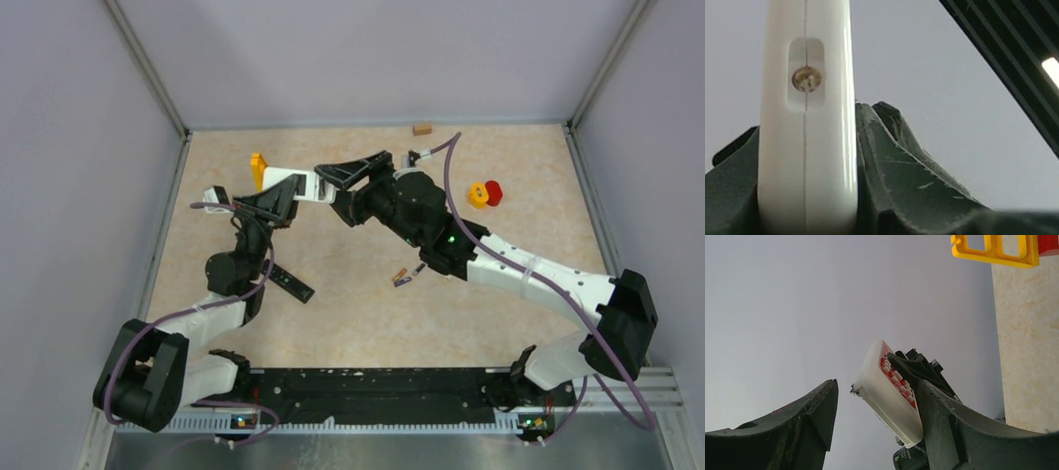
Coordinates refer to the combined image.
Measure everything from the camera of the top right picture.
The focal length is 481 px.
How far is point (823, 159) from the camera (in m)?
0.085
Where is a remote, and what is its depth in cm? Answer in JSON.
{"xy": [809, 62], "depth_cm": 9.2}
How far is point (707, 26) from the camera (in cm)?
95.0
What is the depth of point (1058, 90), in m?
2.445
